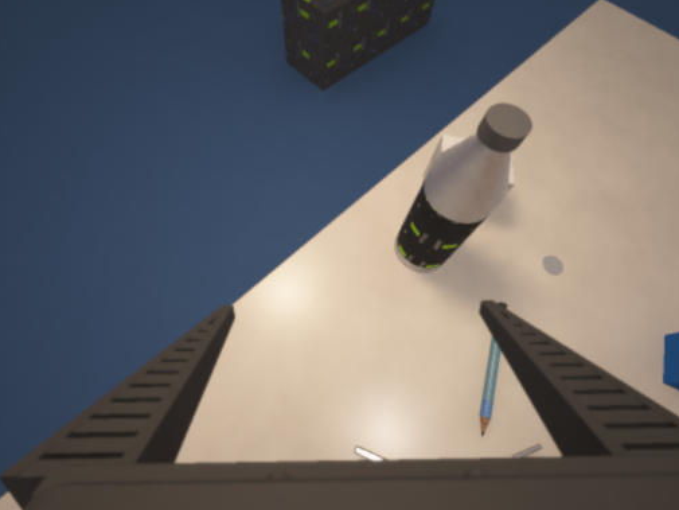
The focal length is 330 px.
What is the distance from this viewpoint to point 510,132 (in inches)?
8.07

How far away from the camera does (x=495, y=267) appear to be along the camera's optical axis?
0.382 m

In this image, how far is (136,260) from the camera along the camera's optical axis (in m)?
1.063

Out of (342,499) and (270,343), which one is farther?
(270,343)

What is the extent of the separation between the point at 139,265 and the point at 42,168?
21.76 inches

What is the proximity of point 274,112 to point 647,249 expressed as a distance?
129.0cm

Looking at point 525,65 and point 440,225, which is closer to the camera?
point 440,225

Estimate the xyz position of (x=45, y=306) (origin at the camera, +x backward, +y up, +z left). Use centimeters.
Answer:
(-98.7, -15.3, 88.0)

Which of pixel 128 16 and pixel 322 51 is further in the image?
pixel 128 16

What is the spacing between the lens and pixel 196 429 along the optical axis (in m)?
0.296

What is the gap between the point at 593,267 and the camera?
391 millimetres

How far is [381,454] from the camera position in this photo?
29.8cm

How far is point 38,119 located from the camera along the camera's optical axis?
4.147 ft

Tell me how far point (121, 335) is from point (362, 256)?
920 mm

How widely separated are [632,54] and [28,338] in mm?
1561

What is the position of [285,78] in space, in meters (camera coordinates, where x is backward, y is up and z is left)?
(-1.443, 0.771, 0.235)

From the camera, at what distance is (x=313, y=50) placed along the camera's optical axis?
1296mm
